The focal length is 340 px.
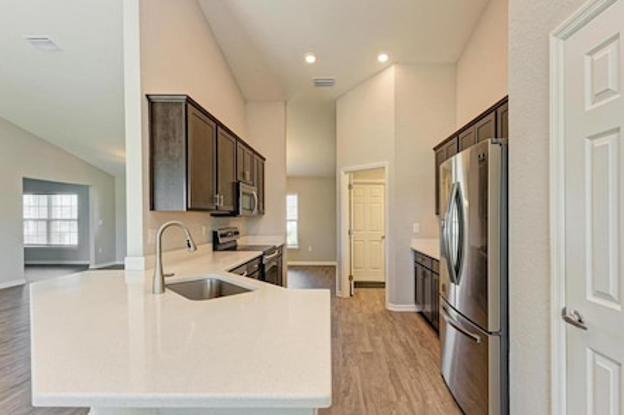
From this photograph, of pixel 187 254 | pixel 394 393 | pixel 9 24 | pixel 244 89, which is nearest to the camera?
pixel 394 393

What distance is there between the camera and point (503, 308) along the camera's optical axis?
6.16ft

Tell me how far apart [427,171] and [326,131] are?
3252mm

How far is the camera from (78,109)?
233 inches

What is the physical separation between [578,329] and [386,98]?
13.7 ft

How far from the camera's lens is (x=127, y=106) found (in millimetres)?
2614

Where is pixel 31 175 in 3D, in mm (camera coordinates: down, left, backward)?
(-607, 5515, -6925)

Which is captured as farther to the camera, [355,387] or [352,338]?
[352,338]

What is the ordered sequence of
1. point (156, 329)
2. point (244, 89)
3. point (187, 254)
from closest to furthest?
1. point (156, 329)
2. point (187, 254)
3. point (244, 89)

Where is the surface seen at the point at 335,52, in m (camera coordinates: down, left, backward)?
(-2.00, -0.31, -4.54)

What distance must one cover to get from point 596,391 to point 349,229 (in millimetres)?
4601

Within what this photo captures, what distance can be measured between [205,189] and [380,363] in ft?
7.24

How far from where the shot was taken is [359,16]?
3.87 metres

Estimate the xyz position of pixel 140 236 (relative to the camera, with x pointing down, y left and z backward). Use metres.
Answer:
(0.22, 1.28, -2.60)

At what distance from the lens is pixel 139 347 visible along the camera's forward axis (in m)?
1.01

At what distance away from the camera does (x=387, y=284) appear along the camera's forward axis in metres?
4.83

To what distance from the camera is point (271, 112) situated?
20.0 feet

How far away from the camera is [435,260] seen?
3793 millimetres

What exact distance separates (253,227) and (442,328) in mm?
3909

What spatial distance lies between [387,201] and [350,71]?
195 cm

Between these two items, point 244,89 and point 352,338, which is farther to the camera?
point 244,89

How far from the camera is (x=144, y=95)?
2.66m

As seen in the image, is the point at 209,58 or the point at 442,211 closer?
the point at 442,211
